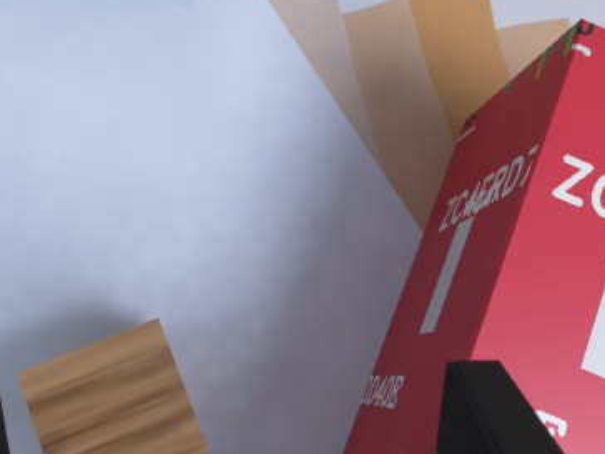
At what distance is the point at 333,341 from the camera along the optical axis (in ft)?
0.781

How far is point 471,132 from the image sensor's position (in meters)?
0.245

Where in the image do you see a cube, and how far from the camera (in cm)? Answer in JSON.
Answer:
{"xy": [113, 418], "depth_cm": 18.6}

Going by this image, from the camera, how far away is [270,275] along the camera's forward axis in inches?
9.39

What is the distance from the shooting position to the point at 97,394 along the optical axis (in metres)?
0.186

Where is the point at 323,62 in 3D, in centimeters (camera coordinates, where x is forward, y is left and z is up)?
(25.6, -0.7, 5.6)

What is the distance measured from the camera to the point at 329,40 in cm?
25.8

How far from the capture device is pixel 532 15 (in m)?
0.273

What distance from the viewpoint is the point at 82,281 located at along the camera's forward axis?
8.99 inches

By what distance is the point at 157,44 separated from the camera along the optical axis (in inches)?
9.74
